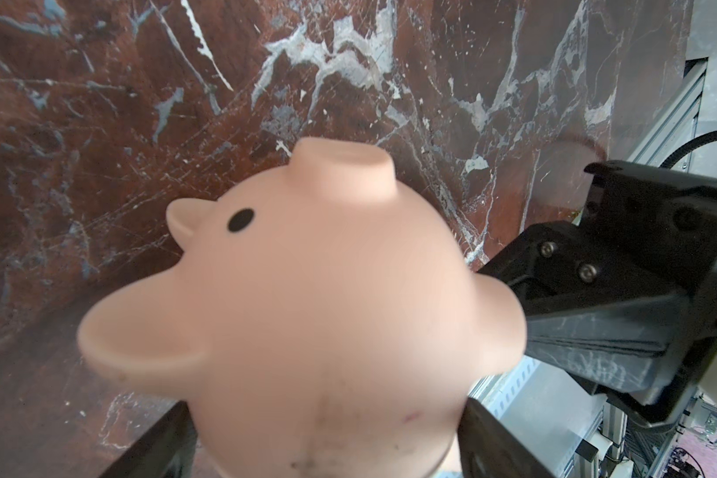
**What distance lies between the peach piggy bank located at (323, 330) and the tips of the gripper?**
4.8 cm

